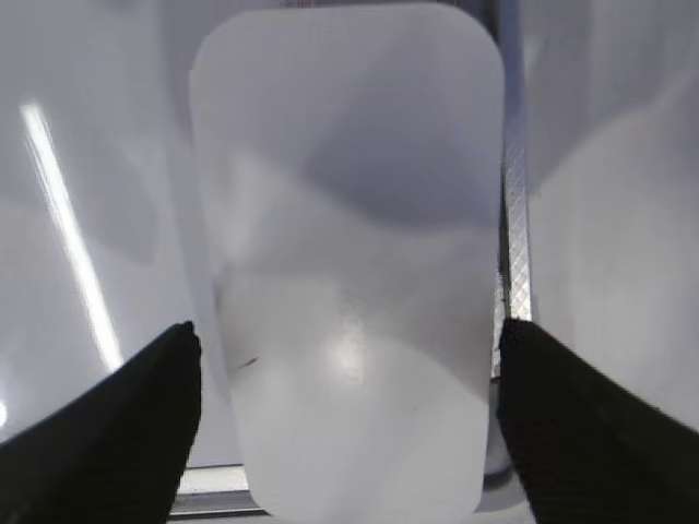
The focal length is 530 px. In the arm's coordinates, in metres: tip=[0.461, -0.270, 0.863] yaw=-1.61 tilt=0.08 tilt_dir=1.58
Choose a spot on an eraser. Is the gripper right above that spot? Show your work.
Eraser: pixel (346, 263)
Going straight down, the gripper lands at: (346, 354)
Error right in the image ~ 0.000 m
Error up in the image ~ 0.022 m
Image right, in the arm's axes = (cos(yaw), sin(yaw)) = (cos(-1.61), sin(-1.61)) = (-0.039, -0.999)
Image up, in the arm's axes = (-sin(yaw), cos(yaw)) = (0.999, -0.039)
Move = error right * image right + error up * image up = 0.000 * (-0.039, -0.999) + 0.022 * (0.999, -0.039) = (0.022, -0.001) m
New position = tip + move = (0.461, -0.270) + (0.022, -0.001) = (0.483, -0.271) m
Length of the move = sqrt(0.022**2 + (-0.001)**2) = 0.022 m
Lined up (within 0.02 m)? 0.022 >= 0.02, so no
